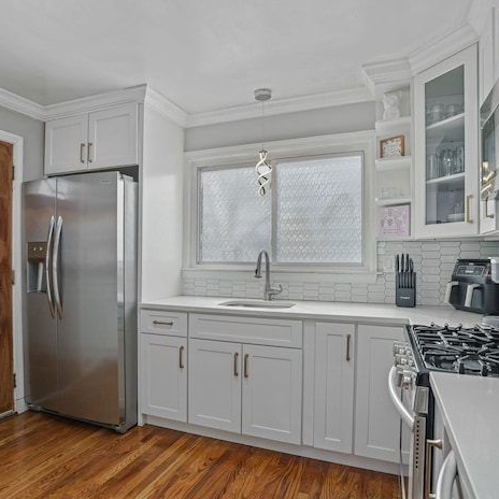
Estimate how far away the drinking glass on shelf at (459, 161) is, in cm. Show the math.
Endpoints: (459, 146), (460, 173)
Actual size ≈ 14.2 cm
Size in pixels = √((460 - 459)² + (173 - 146)²) = 27 px
Focal length ≈ 410 px
Depth = focal length · actual size / size in pixels = 410 · 14.2 / 27 = 215.6 cm
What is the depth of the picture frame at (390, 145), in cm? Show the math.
Endpoints: (379, 146), (405, 146)
Actual size ≈ 16.6 cm
Size in pixels = 405 - 379 = 26 px
Depth = focal length · actual size / size in pixels = 410 · 16.6 / 26 = 261.8 cm
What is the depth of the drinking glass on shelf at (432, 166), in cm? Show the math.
Endpoints: (432, 153), (432, 179)
Actual size ≈ 14.4 cm
Size in pixels = 179 - 153 = 26 px
Depth = focal length · actual size / size in pixels = 410 · 14.4 / 26 = 227.1 cm
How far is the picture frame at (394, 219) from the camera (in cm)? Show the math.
Endpoints: (394, 204), (394, 238)
Actual size ≈ 22.1 cm
Size in pixels = 238 - 204 = 34 px
Depth = focal length · actual size / size in pixels = 410 · 22.1 / 34 = 266.5 cm
